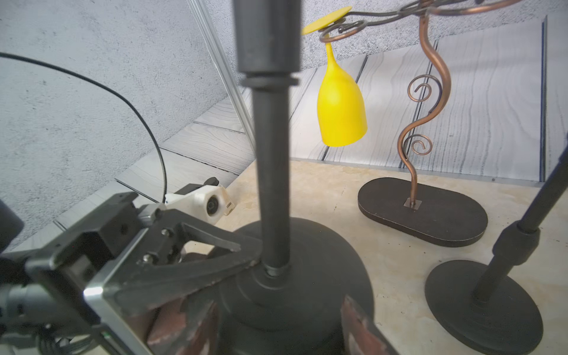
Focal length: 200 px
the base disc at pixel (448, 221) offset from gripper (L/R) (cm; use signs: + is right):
+29
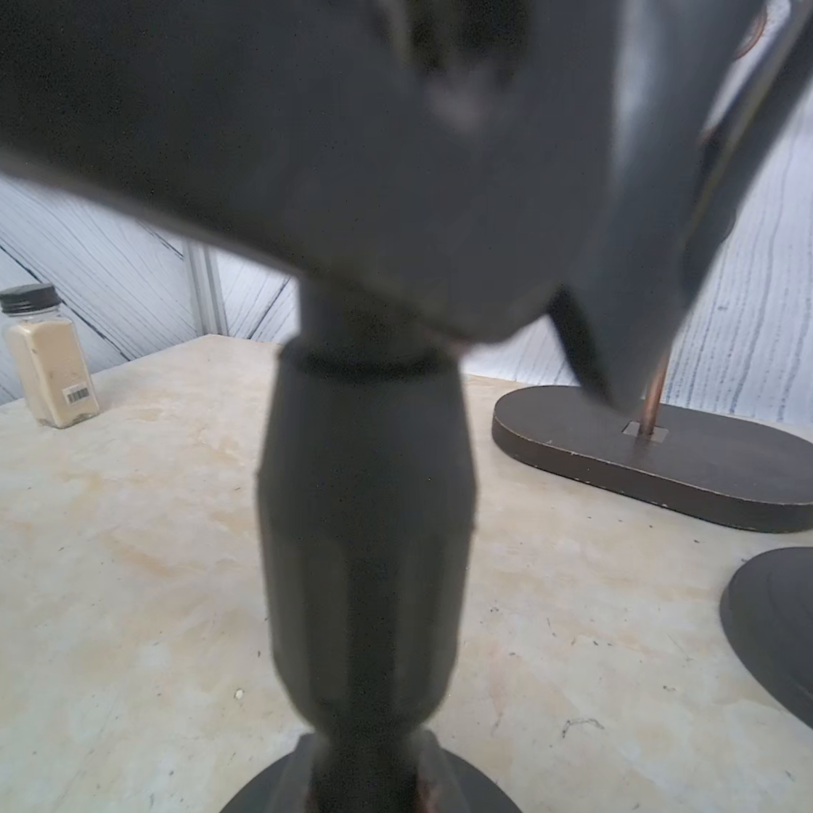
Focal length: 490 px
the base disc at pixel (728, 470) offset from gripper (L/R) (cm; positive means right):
+22
